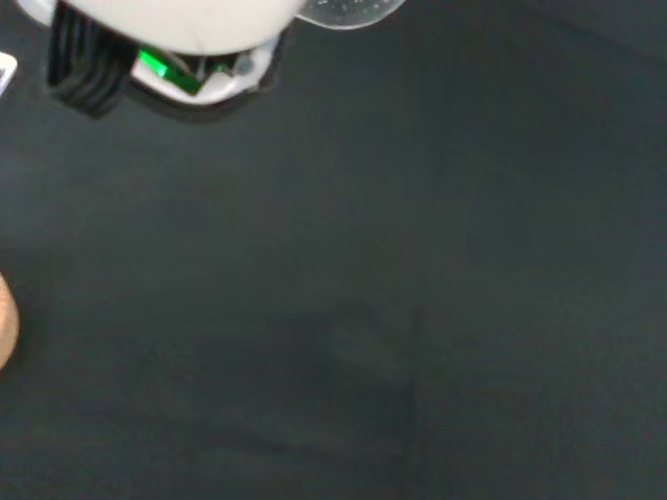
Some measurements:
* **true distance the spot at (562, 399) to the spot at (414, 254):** 0.132 m
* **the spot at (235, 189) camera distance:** 0.415 m
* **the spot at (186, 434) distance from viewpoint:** 0.345 m
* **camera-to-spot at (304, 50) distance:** 0.479 m
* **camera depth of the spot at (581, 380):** 0.422 m
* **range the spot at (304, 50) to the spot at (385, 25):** 0.076 m
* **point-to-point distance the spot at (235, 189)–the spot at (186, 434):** 0.157 m
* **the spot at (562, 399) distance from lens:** 0.412 m
